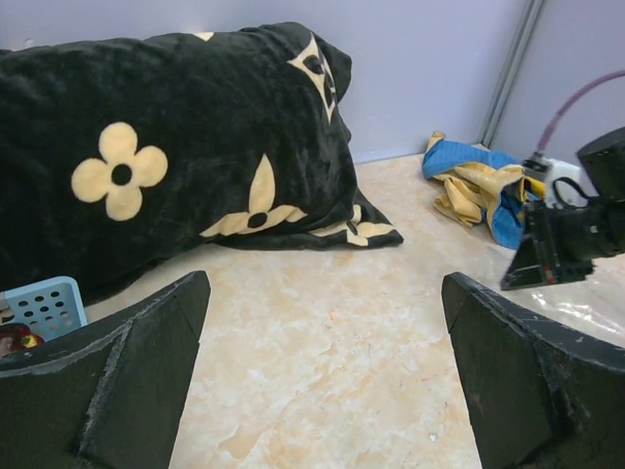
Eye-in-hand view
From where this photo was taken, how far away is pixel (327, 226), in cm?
About 65.6 cm

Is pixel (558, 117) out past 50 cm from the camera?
Yep

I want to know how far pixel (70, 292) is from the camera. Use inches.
About 17.6 in

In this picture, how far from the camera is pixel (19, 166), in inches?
About 16.9 in

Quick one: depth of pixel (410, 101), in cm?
About 88.0 cm

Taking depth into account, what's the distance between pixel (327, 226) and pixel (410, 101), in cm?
About 40.7 cm

